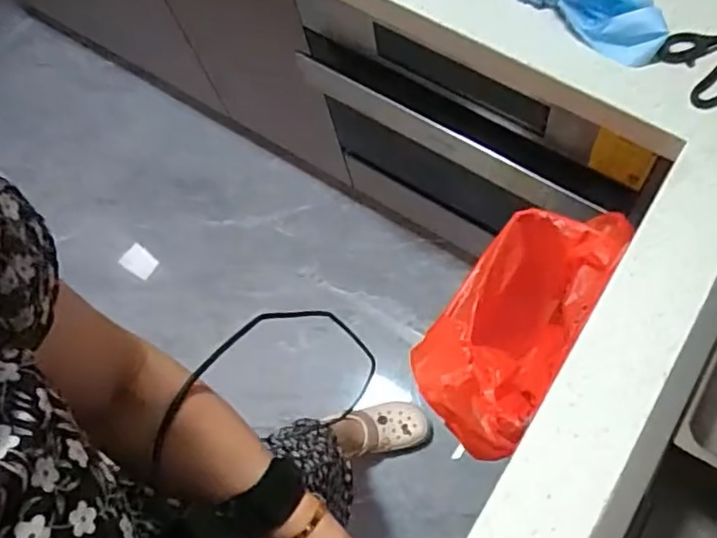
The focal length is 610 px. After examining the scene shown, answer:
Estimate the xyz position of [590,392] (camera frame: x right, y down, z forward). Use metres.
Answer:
(0.213, 0.114, 0.536)

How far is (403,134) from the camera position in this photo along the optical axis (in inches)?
40.00

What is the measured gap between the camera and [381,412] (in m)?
1.28

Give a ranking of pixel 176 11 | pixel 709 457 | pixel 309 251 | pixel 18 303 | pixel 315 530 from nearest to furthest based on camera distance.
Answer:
1. pixel 18 303
2. pixel 315 530
3. pixel 709 457
4. pixel 176 11
5. pixel 309 251

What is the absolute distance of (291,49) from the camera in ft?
3.54

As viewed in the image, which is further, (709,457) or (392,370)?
(392,370)

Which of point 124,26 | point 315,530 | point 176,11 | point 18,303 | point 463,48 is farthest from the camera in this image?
point 124,26

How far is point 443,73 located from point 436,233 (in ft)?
1.90

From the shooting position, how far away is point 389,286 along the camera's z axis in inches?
60.43

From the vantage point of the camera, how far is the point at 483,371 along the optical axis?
66.3cm

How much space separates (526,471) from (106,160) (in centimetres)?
163.3

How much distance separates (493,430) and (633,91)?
43.6 centimetres

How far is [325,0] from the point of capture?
900 mm

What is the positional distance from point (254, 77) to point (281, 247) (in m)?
0.49

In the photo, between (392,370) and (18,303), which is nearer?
(18,303)

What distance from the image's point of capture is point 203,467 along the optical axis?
1.445 ft

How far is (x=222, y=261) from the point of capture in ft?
5.38

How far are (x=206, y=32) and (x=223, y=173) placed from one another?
0.51m

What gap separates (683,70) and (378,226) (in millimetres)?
965

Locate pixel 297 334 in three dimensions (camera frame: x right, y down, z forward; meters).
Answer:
(-0.140, 0.155, 1.493)

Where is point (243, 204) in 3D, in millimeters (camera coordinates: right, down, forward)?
(-296, -170, 1667)

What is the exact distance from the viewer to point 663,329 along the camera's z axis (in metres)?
0.56

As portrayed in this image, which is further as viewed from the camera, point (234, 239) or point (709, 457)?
point (234, 239)
